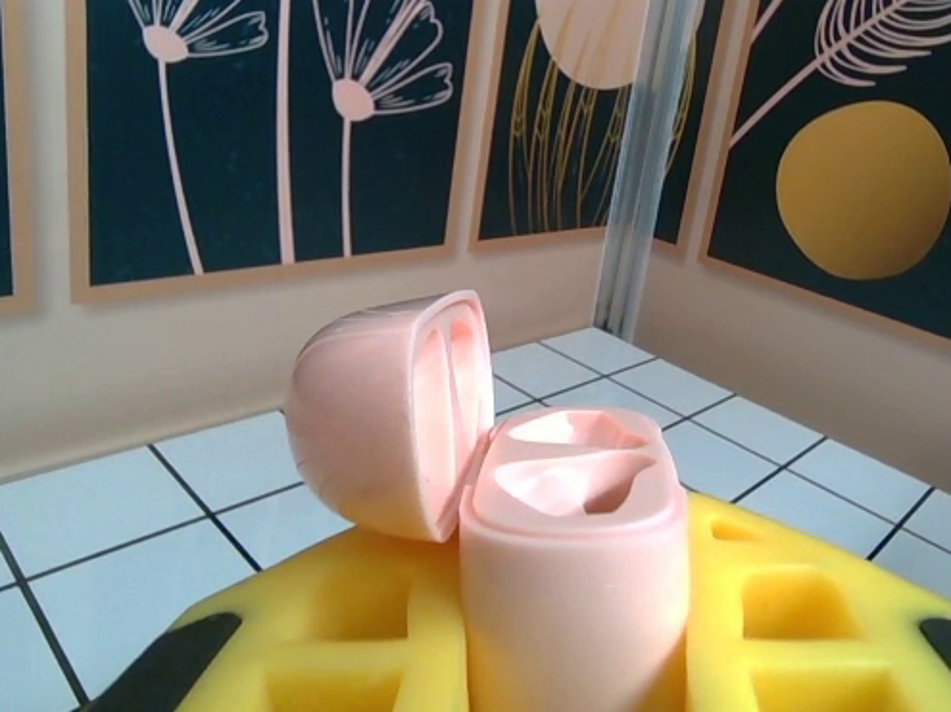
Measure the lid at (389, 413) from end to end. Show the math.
Real size ≈ 2.2 cm
Opposite edges: (389, 306), (389, 534)
Apparent size = 534 - 306 = 228 px
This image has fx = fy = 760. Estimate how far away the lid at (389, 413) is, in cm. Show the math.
Depth = focal length · real size / apparent size = 760 · 2.2 / 228 = 7.3 cm
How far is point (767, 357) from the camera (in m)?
0.839
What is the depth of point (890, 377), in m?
0.753
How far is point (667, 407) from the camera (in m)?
0.727
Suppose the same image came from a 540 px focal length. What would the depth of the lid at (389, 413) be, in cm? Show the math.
Depth = focal length · real size / apparent size = 540 · 2.2 / 228 = 5.2 cm
